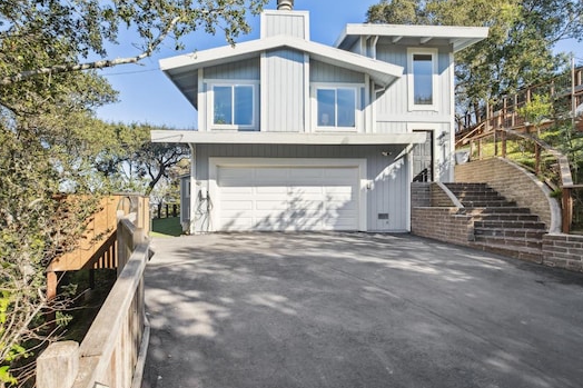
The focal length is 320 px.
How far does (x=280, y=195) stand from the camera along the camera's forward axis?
10188 millimetres

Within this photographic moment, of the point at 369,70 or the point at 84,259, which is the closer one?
the point at 84,259

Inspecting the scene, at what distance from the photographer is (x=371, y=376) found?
2.48m

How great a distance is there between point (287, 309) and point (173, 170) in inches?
1070

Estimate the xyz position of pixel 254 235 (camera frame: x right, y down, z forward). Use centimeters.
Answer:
(-107, 121, 945)

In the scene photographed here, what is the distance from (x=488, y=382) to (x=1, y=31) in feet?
23.6

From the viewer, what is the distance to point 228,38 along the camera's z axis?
6396 mm

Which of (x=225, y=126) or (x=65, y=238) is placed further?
(x=225, y=126)

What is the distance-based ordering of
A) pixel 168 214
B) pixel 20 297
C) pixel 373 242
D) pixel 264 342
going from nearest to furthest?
pixel 264 342 < pixel 20 297 < pixel 373 242 < pixel 168 214

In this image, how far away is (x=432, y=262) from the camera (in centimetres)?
583

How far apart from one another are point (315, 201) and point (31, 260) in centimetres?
708

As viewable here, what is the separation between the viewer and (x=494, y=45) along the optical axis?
57.6 feet

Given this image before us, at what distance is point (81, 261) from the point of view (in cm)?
595

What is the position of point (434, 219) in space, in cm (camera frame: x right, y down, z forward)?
(404, 72, 885)

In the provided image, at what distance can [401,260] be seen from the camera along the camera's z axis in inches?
238

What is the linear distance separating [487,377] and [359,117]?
29.4 ft

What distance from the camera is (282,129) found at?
9.93 meters

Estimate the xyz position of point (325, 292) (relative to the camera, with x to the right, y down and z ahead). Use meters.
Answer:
(0.47, 1.34, 4.30)

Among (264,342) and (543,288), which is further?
(543,288)

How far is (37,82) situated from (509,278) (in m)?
7.83

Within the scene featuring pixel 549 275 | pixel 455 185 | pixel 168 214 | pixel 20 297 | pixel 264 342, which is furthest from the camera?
pixel 168 214

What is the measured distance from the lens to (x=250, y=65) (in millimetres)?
10171

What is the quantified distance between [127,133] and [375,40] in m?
19.5
